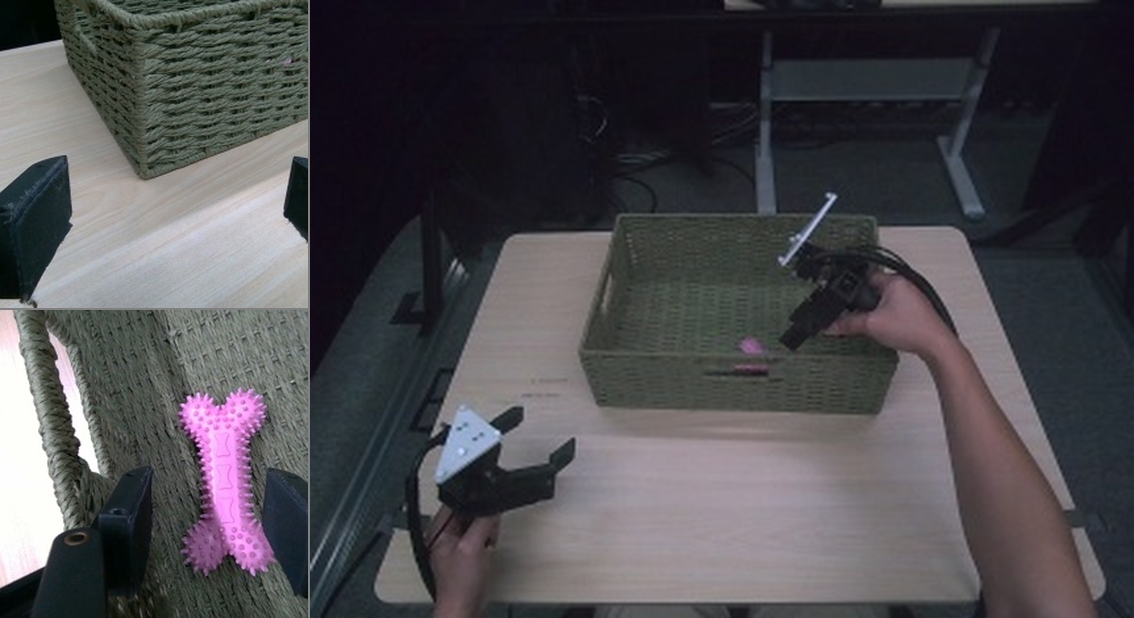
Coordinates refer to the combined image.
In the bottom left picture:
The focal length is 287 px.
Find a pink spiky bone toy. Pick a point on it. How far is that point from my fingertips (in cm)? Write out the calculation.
Where the fingertips would meet: pixel (202, 484), depth ≈ 11.2 cm
Pink spiky bone toy: pixel (226, 479), depth ≈ 17.5 cm
Forward = object depth - fingertip depth = 17.5 - 11.2 = 6.3 cm
Right of the fingertips ≈ 2.0 cm
Down from the fingertips ≈ 0.0 cm
Distance = √(forward² + right² + down²) = √(6.3² + 2.0² + 0.0²) = 6.6 cm
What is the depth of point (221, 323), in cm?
22.2
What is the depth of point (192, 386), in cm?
21.8
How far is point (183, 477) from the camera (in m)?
0.208
